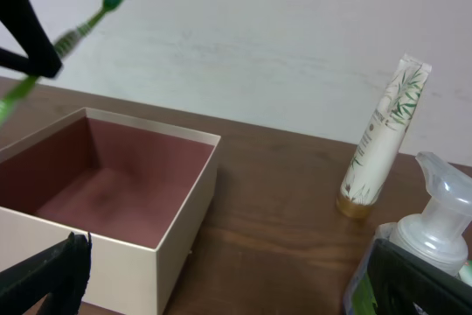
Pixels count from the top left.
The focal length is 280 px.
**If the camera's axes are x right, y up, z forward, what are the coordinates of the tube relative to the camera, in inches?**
6.7, -0.3, 13.2

